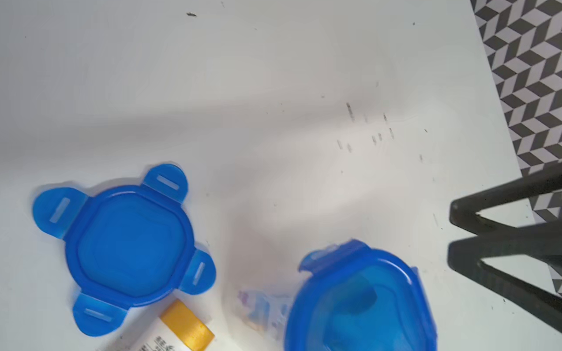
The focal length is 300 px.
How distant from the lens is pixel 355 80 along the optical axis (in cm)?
37.9

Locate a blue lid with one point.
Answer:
[357,332]

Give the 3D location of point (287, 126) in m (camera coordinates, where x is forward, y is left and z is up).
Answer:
(0.318, -0.008, 0.046)

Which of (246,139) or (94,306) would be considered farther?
(246,139)

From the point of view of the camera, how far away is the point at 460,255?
0.153m

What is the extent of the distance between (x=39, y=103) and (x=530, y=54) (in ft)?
2.202

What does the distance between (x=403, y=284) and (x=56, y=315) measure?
22.9cm

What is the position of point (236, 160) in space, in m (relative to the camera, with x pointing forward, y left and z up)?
(0.283, 0.041, 0.011)

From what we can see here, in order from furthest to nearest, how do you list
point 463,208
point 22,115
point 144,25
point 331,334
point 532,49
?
point 532,49 > point 144,25 > point 22,115 > point 463,208 > point 331,334

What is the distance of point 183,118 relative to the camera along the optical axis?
27.1cm

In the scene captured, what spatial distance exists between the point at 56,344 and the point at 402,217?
354 millimetres

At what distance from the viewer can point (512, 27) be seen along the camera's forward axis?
1.753ft

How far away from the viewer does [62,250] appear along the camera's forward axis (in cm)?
20.7

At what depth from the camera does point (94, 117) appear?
23.9cm

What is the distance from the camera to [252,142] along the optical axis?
0.296m

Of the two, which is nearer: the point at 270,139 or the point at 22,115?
the point at 22,115

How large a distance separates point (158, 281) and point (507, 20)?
652 millimetres

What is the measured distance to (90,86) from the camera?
24.4cm
